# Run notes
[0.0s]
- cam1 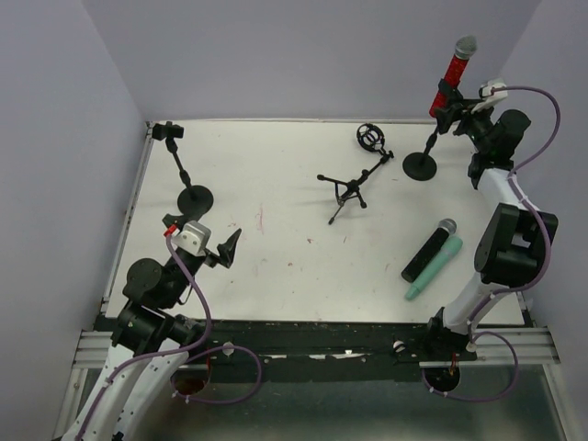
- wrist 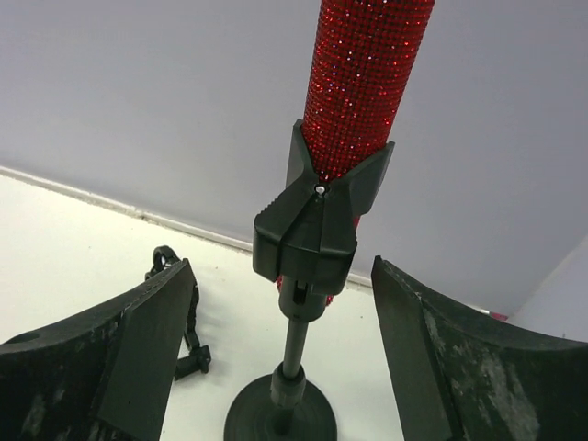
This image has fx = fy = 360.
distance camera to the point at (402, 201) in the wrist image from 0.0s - 40 centimeters
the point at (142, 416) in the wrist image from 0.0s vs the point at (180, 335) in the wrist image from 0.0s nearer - the point at (142, 416) in the wrist image from 0.0s
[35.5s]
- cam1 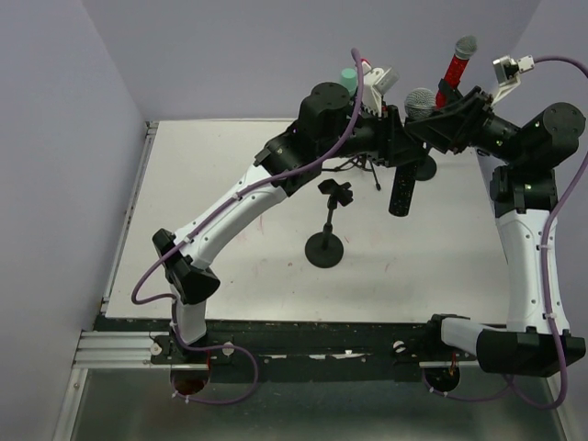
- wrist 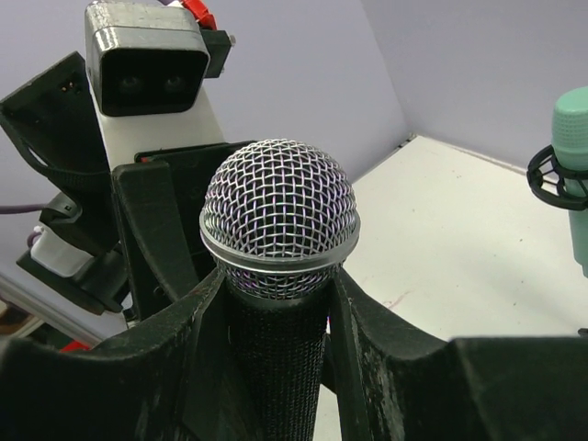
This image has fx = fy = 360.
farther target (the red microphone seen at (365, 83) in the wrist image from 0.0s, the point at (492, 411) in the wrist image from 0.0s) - the red microphone seen at (365, 83) in the wrist image from 0.0s
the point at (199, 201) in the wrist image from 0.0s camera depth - 51 centimeters
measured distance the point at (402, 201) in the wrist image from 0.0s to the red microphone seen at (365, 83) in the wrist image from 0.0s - 29 centimeters
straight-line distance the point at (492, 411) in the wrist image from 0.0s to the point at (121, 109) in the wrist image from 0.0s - 48 centimeters
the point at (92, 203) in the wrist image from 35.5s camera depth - 25 centimeters
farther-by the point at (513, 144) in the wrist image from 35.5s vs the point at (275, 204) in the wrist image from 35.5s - 64 centimeters
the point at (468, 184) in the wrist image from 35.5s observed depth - 79 centimeters
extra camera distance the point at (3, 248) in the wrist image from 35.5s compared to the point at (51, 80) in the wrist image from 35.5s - 50 centimeters
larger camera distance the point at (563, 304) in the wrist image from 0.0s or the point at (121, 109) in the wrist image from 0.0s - the point at (121, 109) in the wrist image from 0.0s
